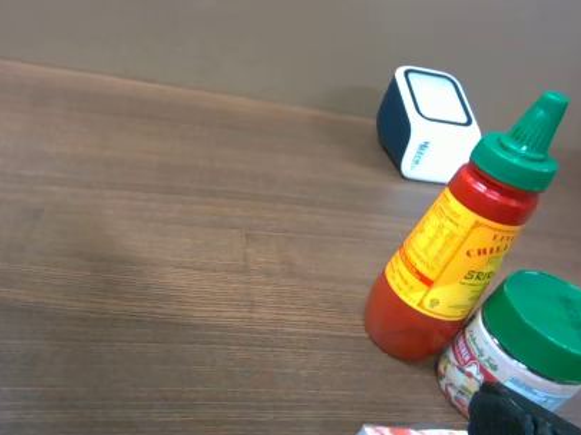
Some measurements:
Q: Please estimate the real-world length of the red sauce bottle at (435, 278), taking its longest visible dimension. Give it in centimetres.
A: It comes to about 18.0 centimetres.
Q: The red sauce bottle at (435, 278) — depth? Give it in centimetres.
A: It's roughly 27.4 centimetres from the lens.
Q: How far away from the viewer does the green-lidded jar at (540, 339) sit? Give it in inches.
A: 9.5 inches.
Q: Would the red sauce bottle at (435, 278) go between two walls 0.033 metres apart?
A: no
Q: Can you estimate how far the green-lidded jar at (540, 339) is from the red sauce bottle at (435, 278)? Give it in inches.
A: Close to 2.4 inches.
